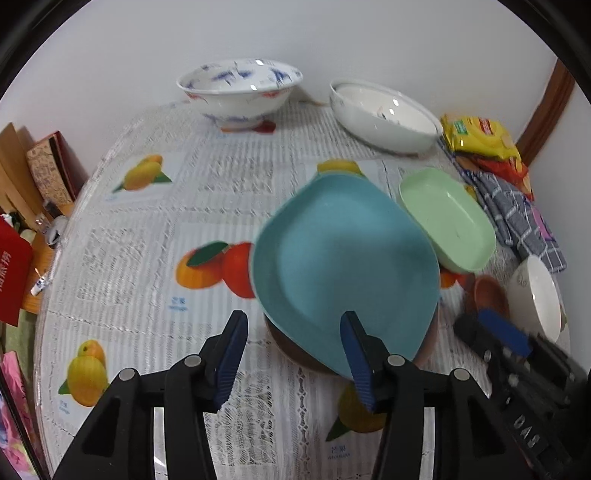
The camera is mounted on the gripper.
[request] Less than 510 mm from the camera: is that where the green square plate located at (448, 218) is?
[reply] yes
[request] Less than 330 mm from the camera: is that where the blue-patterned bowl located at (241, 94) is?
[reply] yes
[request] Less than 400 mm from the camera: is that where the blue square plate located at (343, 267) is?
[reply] yes
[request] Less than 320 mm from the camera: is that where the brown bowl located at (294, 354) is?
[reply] yes
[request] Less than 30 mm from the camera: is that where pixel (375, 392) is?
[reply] no
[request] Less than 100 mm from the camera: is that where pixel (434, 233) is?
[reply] no
